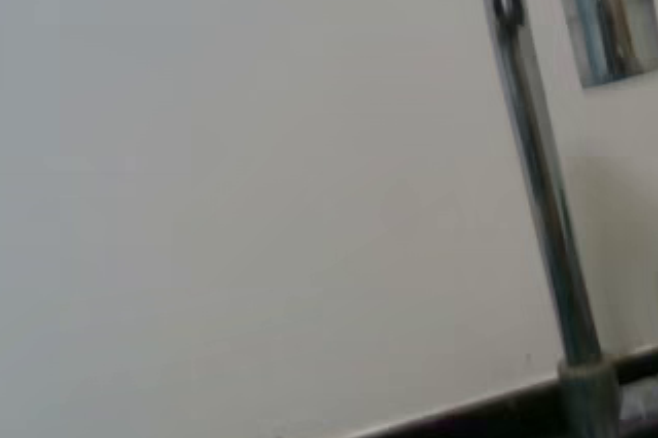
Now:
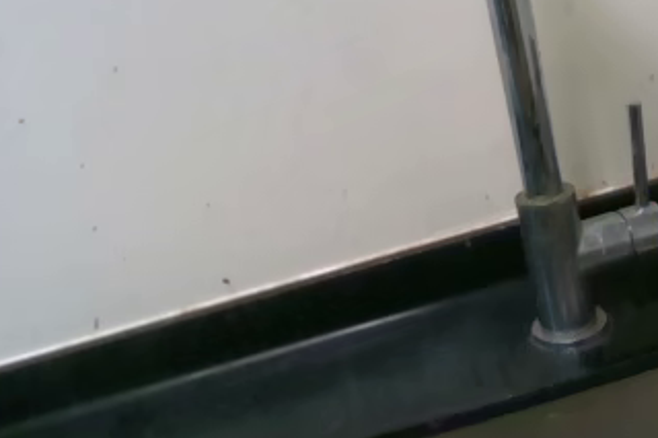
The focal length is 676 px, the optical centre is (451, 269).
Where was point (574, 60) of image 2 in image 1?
[607, 231]
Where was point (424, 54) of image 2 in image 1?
[468, 229]
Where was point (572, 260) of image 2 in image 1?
[614, 426]
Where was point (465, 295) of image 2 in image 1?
out of view
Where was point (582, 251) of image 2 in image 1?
[624, 417]
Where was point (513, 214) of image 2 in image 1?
[553, 375]
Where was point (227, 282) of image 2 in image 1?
out of view
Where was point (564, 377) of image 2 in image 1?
out of view
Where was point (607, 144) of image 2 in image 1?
[642, 306]
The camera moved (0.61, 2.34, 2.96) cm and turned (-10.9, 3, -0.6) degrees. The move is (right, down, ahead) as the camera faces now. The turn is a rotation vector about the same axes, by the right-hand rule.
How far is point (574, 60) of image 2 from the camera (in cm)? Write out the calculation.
Match in image 1: (607, 231)
Lens distortion: small
With the camera's turn undone = (607, 231) rotated by (10.9, -3, 0.6) degrees = (575, 102)
Disparity in y = 102 - 60 = 42 px
Pixels from centre = 102 - 269 = -167 px
Depth = (focal length · move down - pixels from centre · move ahead) / disparity = (676 · 2.34 - (-167) · 2.96) / 42 = (1581.84 - (-494.32)) / 42 = 2076.16 / 42 = 49.4 cm
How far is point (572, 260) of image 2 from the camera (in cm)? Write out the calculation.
Match in image 1: (614, 426)
Lens distortion: small
With the camera's turn undone = (614, 426) rotated by (10.9, -3, 0.6) degrees = (572, 295)
Disparity in y = 295 - 260 = 35 px
Pixels from centre = 295 - 269 = 26 px
Depth = (focal length · move down - pixels from centre · move ahead) / disparity = (676 · 2.34 - 26 · 2.96) / 35 = (1581.84 - 76.96) / 35 = 1504.88 / 35 = 43.0 cm
